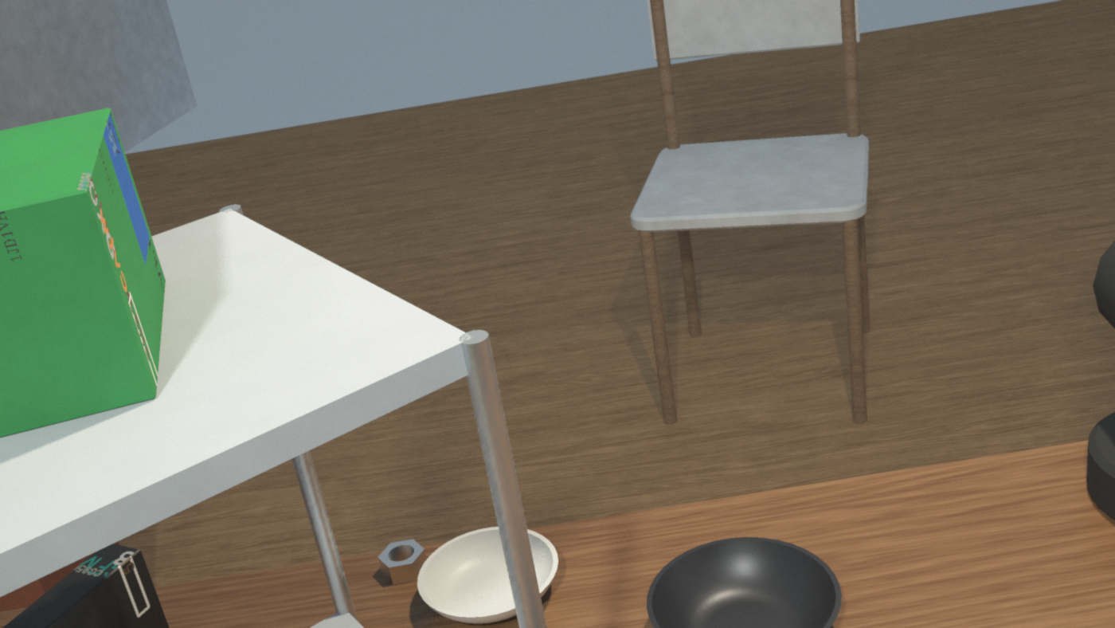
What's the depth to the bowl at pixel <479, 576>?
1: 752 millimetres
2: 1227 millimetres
1: 752 millimetres

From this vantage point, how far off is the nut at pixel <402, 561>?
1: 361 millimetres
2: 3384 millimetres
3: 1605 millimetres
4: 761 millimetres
4: 761 millimetres

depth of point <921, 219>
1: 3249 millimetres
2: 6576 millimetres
1: 3249 millimetres

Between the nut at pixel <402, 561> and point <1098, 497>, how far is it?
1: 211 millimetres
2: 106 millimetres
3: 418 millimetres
3: 418 millimetres

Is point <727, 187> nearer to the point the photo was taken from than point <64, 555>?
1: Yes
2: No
2: No

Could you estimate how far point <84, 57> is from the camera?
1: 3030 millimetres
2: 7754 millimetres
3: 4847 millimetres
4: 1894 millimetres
3: 4847 millimetres

